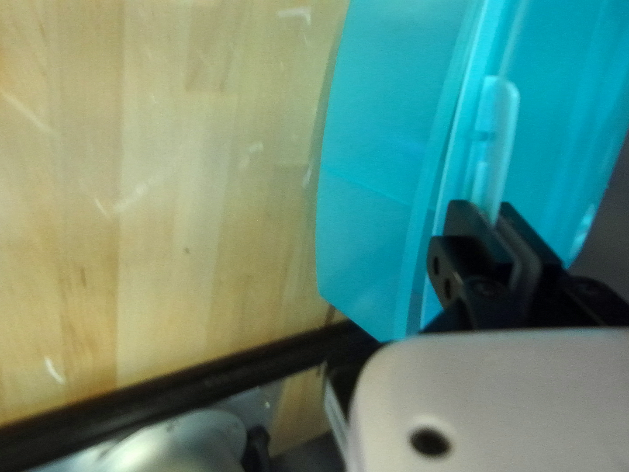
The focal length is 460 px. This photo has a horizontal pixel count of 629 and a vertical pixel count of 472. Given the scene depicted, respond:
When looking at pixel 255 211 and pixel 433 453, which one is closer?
pixel 433 453

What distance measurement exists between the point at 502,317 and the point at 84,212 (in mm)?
183

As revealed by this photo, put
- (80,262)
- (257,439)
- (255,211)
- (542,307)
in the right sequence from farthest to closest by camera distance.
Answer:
(257,439), (255,211), (80,262), (542,307)

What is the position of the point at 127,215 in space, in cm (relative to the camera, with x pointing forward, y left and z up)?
(22.2, 9.2, 1.0)

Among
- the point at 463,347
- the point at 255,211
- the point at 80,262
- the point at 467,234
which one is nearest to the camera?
the point at 463,347

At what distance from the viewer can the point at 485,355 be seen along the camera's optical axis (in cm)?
8.7

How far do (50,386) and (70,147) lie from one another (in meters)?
0.14

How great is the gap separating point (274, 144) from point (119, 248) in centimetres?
9.8

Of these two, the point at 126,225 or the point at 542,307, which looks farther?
the point at 126,225

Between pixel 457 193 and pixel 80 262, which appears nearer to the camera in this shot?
pixel 457 193

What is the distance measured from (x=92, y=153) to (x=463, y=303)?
0.17m

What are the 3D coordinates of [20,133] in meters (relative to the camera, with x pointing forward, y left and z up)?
(0.178, 0.117, 0.041)

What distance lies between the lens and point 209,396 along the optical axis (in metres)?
0.30

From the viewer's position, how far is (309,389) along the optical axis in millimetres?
408

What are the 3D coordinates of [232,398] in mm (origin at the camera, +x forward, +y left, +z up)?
(333, 60, -118)

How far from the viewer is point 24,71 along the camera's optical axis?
6.61 inches

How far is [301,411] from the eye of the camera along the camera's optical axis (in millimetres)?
420

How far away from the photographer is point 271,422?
0.39m

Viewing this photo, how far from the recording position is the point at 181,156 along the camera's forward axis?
22.2cm

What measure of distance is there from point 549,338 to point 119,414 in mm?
251

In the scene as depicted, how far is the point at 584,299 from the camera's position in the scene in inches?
4.60

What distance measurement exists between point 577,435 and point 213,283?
9.17 inches

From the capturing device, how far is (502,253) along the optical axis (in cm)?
13.8
